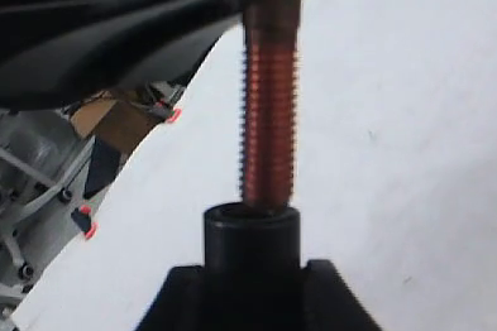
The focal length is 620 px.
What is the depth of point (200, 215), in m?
0.526
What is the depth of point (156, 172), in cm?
63.4
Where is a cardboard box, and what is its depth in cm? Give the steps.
Position in the image: (109, 119)
Opposite edges: (106, 142), (123, 101)
Apparent size = sqrt((123 - 106)^2 + (142 - 101)^2) = 44 px
Physical size: about 16.8 cm
Distance from the camera = focal length * physical size / apparent size = 620 * 16.8 / 44 = 236.7 cm
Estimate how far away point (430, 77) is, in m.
0.431
